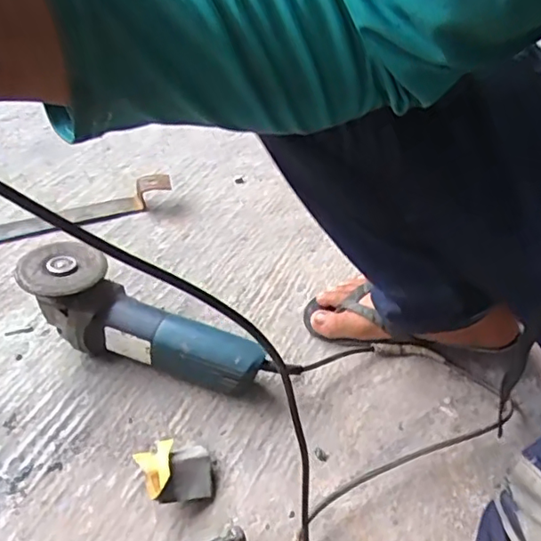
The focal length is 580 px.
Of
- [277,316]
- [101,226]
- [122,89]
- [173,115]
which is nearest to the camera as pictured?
[122,89]

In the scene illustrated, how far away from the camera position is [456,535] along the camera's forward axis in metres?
0.517

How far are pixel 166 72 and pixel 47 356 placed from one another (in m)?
0.481

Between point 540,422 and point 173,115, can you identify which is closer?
point 173,115

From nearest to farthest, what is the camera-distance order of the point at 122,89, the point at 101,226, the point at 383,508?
the point at 122,89
the point at 383,508
the point at 101,226

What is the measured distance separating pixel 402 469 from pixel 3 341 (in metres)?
0.463

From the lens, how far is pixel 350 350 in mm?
661

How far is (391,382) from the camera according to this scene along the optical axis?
640 millimetres

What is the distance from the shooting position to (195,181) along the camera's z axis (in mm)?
920

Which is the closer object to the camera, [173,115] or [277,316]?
[173,115]

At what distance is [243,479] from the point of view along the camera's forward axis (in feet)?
1.798

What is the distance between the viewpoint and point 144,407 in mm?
605

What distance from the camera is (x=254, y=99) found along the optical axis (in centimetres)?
29.8

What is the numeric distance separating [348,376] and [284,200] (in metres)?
0.343

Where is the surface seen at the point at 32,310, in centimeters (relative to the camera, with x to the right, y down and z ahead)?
(-28.5, 4.8, 70.0)

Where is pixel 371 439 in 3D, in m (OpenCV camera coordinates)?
(0.103, 0.171, 0.589)

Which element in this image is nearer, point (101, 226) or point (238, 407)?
point (238, 407)

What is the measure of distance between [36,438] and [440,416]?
41.1 cm

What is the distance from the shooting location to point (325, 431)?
59.5cm

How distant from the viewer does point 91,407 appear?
0.609 m

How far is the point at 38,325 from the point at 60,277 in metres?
0.109

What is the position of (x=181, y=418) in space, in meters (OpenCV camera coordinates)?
(-0.090, 0.151, 0.597)

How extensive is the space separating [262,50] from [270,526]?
414mm
